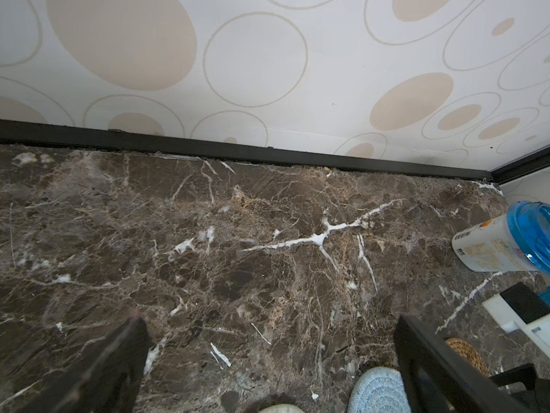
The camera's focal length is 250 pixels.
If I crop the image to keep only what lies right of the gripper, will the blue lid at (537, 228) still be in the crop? yes
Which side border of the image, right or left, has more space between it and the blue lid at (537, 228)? left
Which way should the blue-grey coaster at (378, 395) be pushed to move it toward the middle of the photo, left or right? left
